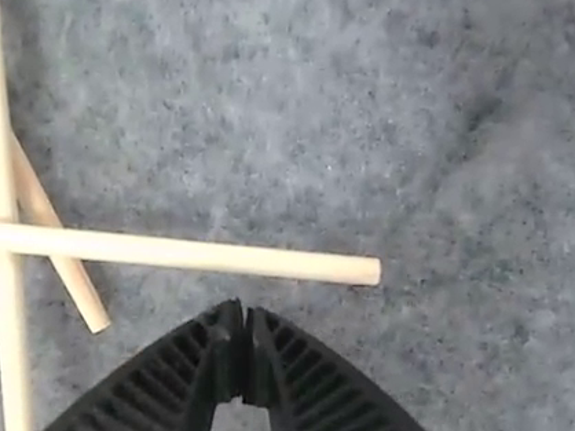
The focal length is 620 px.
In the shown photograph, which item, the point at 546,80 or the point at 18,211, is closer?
the point at 18,211

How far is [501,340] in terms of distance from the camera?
0.158m

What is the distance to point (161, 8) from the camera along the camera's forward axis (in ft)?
0.479

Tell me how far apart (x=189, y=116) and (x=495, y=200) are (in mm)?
80

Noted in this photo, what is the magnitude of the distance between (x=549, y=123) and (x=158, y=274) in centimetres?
10.8

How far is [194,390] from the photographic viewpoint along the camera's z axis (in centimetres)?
10.3

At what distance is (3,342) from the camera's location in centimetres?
12.2

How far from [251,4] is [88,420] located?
0.102 metres

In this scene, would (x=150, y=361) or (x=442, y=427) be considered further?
(x=442, y=427)

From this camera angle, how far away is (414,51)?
158mm

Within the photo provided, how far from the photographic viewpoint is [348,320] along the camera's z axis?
0.150m

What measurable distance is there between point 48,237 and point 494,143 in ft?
0.360

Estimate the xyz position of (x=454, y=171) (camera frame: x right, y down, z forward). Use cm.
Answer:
(4.3, -1.1, 15.8)

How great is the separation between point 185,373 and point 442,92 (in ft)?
0.317

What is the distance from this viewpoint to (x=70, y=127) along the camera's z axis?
140mm

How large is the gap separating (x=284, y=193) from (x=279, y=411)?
61 mm

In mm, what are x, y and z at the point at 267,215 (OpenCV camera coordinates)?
(-5, 0, 148)

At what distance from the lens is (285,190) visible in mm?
149

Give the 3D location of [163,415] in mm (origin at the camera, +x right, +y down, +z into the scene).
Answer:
(-19, 31, 96)

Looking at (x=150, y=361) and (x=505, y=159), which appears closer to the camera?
(x=150, y=361)

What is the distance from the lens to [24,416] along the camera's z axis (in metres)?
0.123
